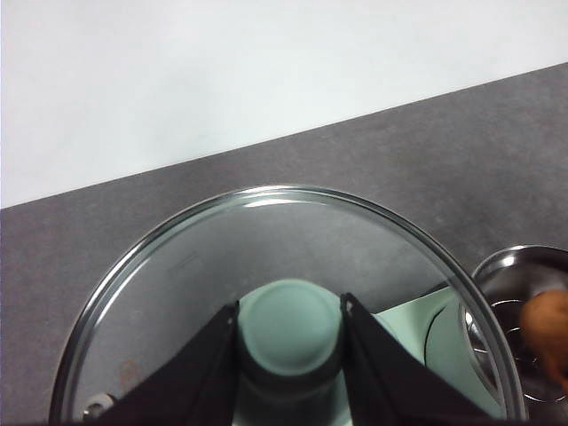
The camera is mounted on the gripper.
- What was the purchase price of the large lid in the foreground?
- The price of the lid cannot be determined from the photo.
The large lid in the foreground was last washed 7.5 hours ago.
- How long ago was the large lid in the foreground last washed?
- 7.5 hours ago.
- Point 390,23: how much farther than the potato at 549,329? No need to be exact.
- Roughly 24 cm.
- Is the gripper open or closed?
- The gripper is partly open, with its dark fingers on either side of the lid's knob.
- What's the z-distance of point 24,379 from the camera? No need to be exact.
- The camera is 39 cm from point 24,379.
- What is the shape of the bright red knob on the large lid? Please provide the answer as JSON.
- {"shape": "round", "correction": "The knob on the large lid is green, not bright red."}
